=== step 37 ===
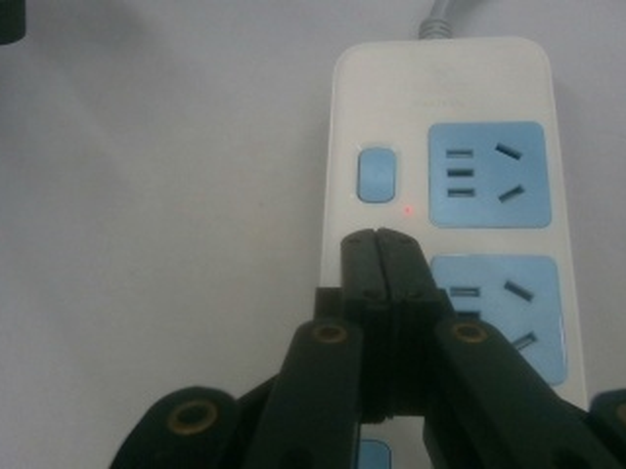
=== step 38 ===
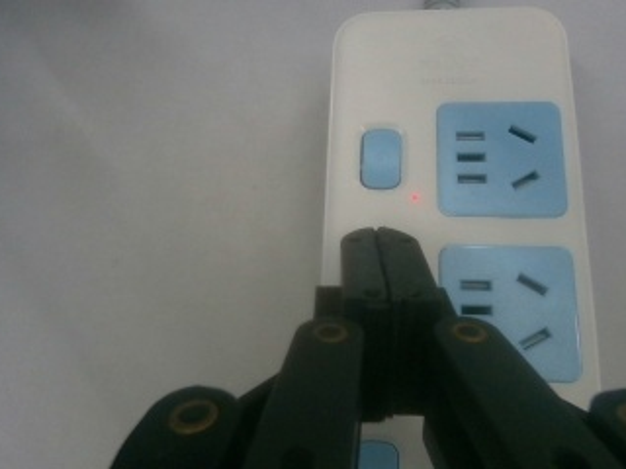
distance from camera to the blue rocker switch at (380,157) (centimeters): 12.0
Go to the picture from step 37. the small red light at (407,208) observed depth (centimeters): 12.5
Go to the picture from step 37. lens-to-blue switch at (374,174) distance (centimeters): 12.9
